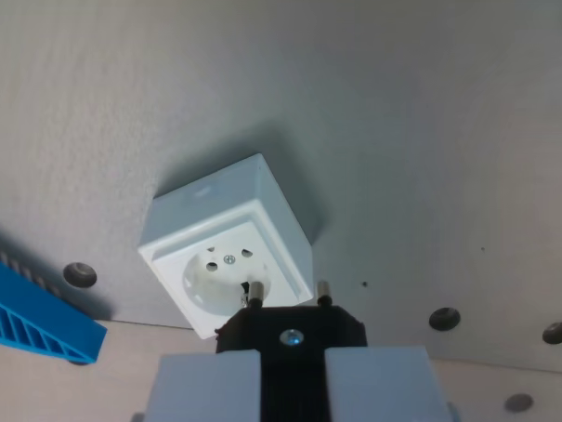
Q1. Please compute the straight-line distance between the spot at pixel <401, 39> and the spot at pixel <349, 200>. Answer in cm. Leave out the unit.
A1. 8.2

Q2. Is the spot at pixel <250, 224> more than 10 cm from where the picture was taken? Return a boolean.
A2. true

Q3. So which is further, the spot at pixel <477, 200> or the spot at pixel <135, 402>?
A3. spot at pixel <135, 402>

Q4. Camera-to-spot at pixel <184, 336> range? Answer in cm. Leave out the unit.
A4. 33.8

